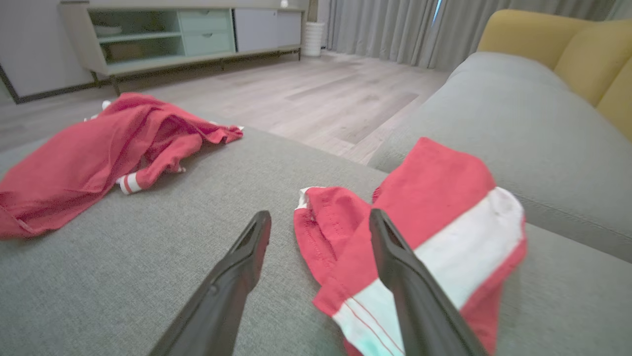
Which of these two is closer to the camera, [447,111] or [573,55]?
[447,111]

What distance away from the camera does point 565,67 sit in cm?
148.6

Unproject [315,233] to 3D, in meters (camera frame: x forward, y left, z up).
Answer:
(0.206, 0.001, -0.030)

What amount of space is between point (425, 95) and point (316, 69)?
1.095 meters

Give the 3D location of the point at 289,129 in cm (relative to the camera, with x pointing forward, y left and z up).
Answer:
(129.0, 14.3, 36.1)

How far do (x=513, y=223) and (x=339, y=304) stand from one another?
0.520 ft

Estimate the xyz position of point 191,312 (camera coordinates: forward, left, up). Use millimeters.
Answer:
(62, 32, -30)

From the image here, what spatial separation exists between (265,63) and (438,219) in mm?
2822

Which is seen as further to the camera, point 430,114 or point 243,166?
point 430,114

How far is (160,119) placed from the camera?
25.4 cm

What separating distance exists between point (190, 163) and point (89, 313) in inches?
7.26

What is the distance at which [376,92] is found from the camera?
193.2 cm

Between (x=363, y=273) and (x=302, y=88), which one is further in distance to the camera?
(x=302, y=88)

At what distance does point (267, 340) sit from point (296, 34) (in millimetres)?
2984

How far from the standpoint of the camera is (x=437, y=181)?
0.212 meters

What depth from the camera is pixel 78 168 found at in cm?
22.9

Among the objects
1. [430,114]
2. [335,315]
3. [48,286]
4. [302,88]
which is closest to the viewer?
[335,315]

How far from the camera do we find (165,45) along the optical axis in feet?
5.793

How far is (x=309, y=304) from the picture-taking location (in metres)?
0.162

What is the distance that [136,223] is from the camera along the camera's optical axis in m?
0.212

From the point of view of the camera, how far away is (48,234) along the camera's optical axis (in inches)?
7.79

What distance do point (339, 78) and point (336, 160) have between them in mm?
2166

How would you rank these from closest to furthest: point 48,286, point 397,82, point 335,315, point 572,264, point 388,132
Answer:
point 335,315
point 48,286
point 572,264
point 388,132
point 397,82
